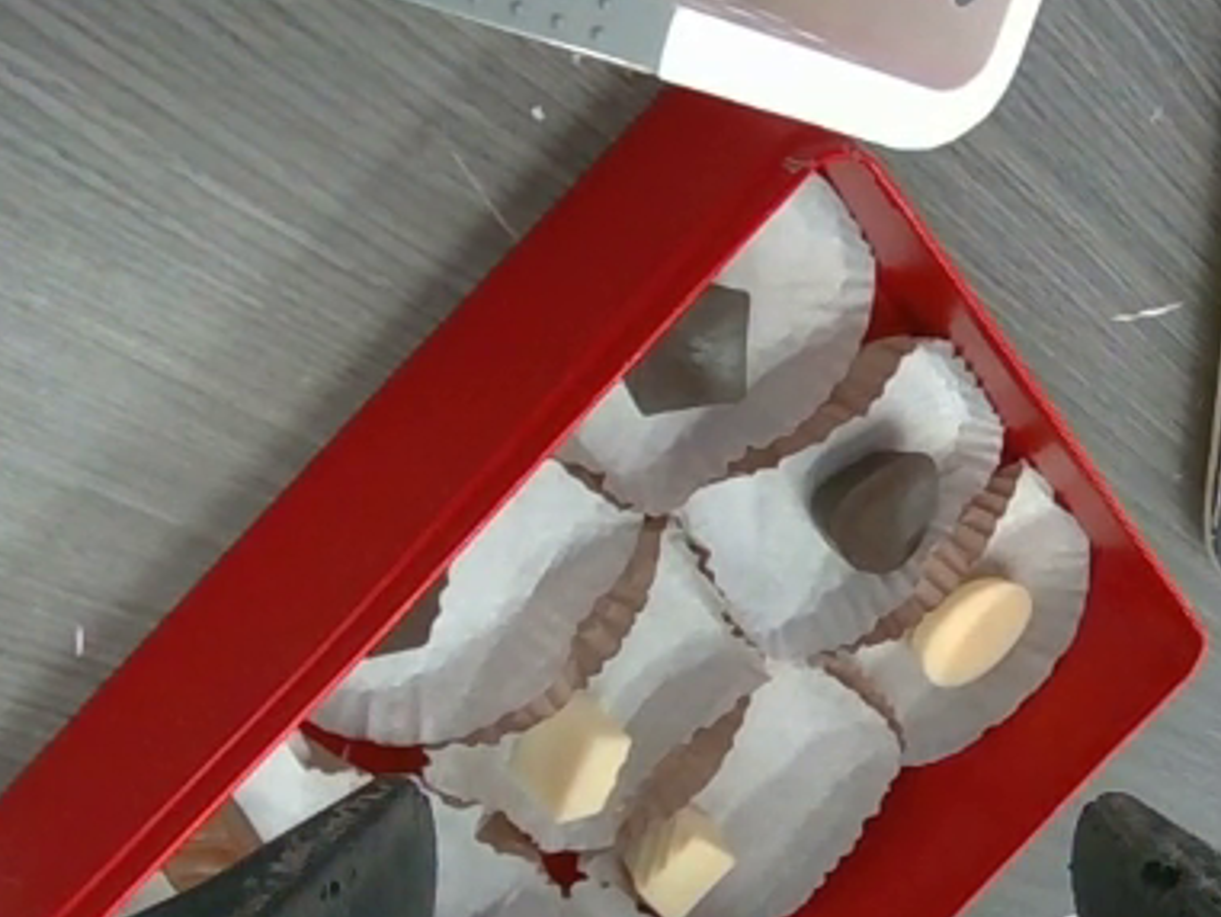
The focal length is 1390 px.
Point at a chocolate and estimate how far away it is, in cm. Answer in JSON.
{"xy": [870, 498], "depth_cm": 35.3}
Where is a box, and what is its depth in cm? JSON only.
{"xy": [277, 623], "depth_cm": 27.5}
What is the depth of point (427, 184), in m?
0.284
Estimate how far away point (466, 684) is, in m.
0.327
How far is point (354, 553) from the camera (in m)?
0.272
